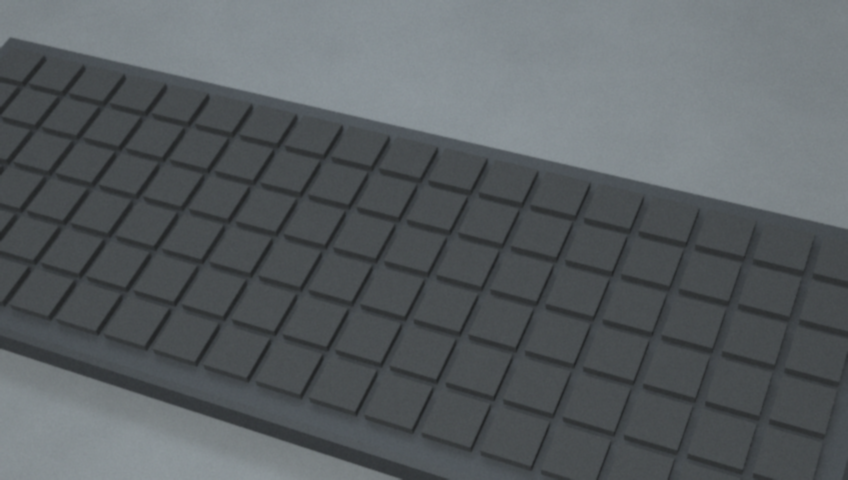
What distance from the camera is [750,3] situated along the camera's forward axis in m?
0.526

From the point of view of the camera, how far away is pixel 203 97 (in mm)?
500

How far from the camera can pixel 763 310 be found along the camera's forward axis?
1.345 ft

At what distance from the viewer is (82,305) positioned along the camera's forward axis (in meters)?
0.441

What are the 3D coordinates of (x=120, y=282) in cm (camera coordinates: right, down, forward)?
(-10.2, 1.4, 44.5)

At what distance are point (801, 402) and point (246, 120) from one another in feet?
0.743

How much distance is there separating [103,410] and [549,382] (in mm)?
148

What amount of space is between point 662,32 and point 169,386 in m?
0.239

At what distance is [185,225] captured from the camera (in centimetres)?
45.9

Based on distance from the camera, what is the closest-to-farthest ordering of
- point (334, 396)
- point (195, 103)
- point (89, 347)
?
point (334, 396) < point (89, 347) < point (195, 103)

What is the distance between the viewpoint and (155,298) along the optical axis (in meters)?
0.441

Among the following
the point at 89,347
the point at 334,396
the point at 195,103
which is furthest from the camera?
the point at 195,103

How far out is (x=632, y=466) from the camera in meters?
0.380

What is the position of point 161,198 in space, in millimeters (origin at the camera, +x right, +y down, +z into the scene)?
(-93, -15, 468)

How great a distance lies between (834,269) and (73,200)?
26.2 centimetres

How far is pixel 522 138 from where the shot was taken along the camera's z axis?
0.492m

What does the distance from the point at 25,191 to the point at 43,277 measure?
0.143 ft

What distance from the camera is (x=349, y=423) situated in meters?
0.403

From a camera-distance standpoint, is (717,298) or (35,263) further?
(35,263)

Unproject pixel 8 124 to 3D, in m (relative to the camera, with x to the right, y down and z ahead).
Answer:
(-0.160, -0.044, 0.507)

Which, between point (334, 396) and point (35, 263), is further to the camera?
point (35, 263)

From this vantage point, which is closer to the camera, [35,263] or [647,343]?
[647,343]

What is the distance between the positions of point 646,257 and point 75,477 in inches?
7.70
